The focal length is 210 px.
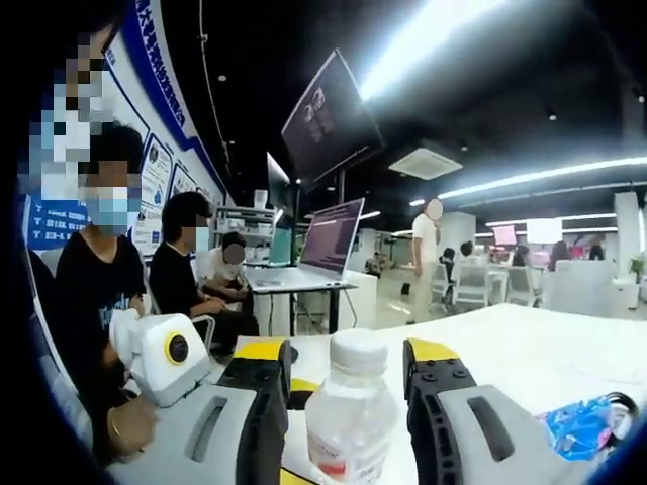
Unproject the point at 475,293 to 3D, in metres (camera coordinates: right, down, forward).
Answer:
(1.737, 0.639, 2.413)

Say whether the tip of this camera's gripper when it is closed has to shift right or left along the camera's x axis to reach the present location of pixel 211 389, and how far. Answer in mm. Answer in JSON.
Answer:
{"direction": "left", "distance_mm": 57}

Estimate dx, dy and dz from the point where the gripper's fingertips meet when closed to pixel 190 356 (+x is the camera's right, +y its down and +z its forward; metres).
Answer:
(-0.146, 0.042, 0.004)

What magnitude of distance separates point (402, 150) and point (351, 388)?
350.3 cm

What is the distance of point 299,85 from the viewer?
186.0 cm

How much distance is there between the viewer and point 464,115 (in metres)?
1.994

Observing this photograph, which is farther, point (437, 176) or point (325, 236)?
point (437, 176)

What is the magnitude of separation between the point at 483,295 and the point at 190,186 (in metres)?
4.331

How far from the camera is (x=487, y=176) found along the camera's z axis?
3316mm

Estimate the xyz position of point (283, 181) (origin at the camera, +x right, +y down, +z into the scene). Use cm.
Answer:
(-46.3, -48.4, 151.3)

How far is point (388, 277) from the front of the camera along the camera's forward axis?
15.441 feet

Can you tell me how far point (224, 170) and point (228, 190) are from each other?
809 mm

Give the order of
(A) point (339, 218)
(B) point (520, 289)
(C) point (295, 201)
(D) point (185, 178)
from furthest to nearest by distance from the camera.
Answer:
(D) point (185, 178) > (B) point (520, 289) > (C) point (295, 201) > (A) point (339, 218)

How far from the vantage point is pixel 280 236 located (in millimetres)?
1375

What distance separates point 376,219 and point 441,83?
3.593 m

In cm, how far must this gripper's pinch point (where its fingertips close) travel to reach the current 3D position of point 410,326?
57.7

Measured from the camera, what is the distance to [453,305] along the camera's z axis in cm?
270.7

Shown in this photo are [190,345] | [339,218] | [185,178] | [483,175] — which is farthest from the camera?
[483,175]

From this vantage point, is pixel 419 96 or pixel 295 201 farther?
pixel 419 96

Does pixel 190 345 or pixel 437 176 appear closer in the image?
pixel 190 345

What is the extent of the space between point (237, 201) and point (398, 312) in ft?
14.930

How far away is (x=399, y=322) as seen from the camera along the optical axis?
9.353ft

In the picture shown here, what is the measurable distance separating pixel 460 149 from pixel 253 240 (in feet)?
14.350

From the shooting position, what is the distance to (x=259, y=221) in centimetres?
444.7

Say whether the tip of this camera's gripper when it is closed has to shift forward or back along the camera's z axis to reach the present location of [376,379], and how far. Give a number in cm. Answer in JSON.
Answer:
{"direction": "back", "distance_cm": 2.4}

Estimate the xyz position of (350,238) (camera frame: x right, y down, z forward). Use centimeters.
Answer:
(1.5, -1.8, 59.6)

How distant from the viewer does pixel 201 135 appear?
7.611 feet
